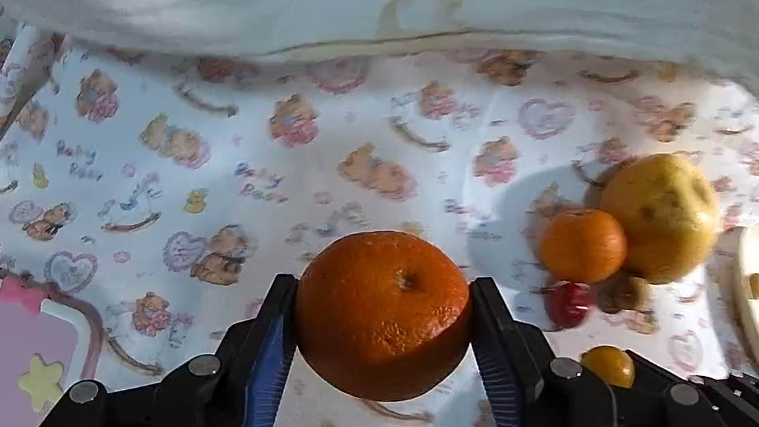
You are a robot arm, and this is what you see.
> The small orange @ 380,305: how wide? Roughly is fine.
~45 millimetres.
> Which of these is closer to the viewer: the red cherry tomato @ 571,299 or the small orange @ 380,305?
The small orange.
